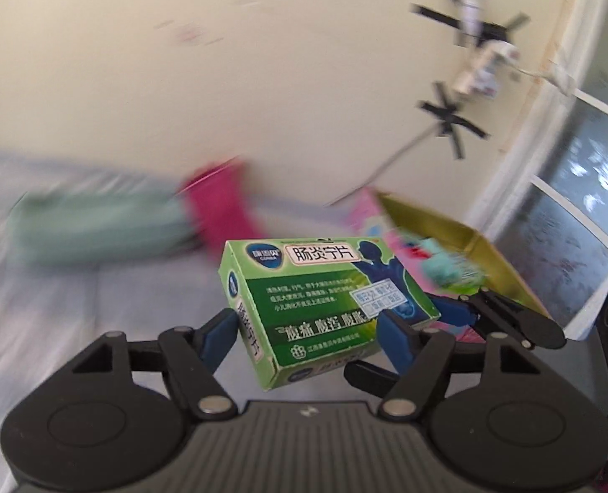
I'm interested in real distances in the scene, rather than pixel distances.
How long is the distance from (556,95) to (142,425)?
2.952ft

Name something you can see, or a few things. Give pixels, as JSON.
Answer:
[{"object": "green box", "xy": [323, 304]}, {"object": "pink bin", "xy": [444, 245]}]

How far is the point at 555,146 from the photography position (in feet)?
1.820

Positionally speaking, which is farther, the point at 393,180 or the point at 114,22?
the point at 393,180

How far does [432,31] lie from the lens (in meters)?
0.411

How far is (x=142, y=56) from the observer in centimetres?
32.4

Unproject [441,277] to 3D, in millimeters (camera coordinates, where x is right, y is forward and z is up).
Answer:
(174, 370, -40)

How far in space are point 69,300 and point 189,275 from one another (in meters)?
0.119

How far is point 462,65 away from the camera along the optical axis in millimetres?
468

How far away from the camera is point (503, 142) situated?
0.625 meters

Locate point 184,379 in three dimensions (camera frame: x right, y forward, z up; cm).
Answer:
(-2.9, 6.8, -3.3)

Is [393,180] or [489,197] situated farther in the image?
[489,197]

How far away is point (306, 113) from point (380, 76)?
0.462 ft

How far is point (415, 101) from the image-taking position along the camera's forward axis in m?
0.495

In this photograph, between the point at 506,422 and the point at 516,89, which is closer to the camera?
the point at 506,422

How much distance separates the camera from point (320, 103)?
453 millimetres

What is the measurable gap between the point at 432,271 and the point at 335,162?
26.2 centimetres

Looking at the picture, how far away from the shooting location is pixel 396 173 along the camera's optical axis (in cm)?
58.5
